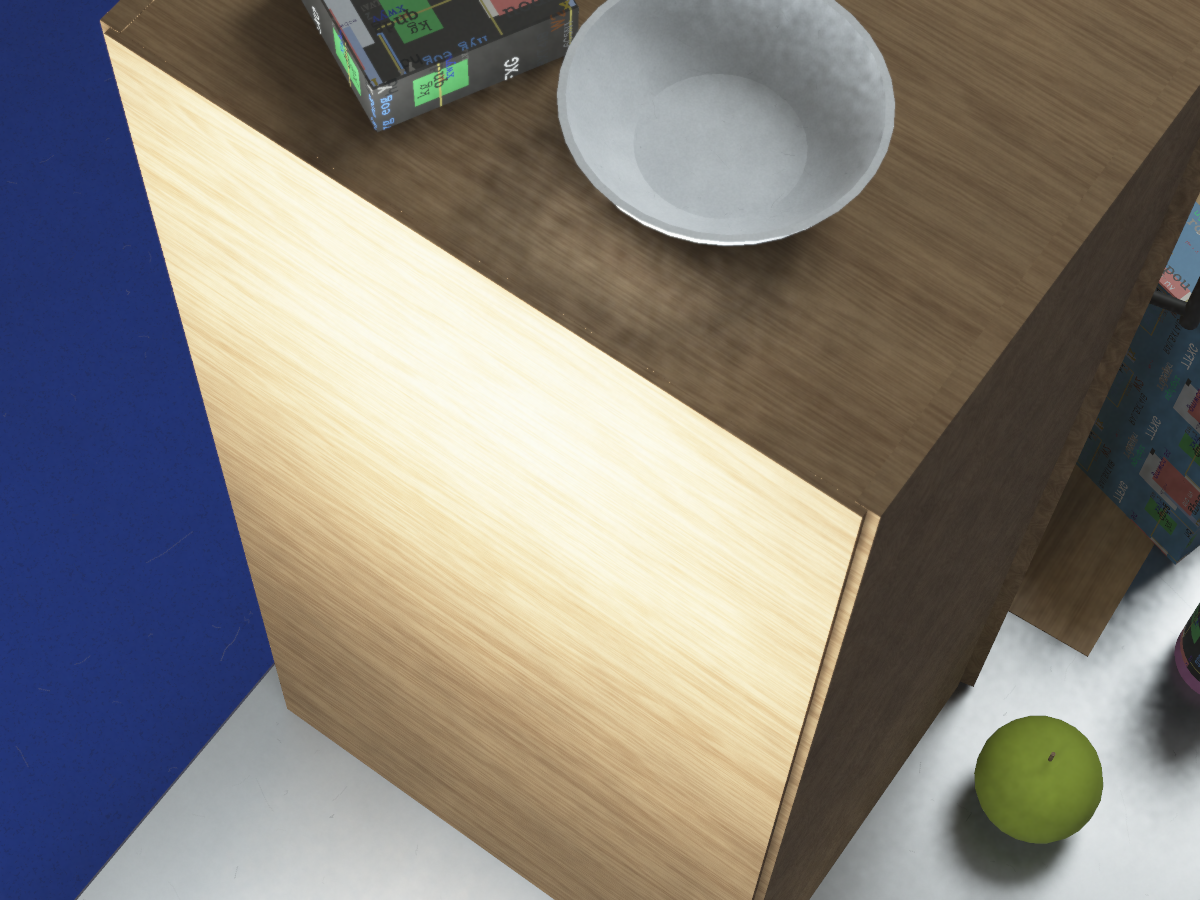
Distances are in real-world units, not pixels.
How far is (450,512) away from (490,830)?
0.425 metres

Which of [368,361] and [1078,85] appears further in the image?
[368,361]

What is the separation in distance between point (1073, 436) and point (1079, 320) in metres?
0.248

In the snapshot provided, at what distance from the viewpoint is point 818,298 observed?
2.642ft

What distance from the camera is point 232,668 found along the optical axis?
2.139 metres

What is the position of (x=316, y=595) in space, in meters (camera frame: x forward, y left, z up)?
(1.233, 0.150, -0.077)

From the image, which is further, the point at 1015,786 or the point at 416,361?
the point at 1015,786

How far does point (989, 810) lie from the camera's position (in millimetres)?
1409

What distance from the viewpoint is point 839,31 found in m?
0.824

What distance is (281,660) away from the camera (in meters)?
1.384

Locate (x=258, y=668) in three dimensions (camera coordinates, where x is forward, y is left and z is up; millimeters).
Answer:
(2140, 314, -201)

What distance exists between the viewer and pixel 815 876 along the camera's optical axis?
136.0 centimetres

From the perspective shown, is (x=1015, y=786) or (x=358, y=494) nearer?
(x=358, y=494)

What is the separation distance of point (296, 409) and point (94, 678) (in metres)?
1.172

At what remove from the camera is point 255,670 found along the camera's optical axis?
2.139 m

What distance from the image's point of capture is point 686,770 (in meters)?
1.075

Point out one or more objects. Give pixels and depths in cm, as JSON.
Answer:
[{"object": "bowl", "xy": [726, 113], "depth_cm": 83.5}]

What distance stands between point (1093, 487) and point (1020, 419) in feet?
2.024
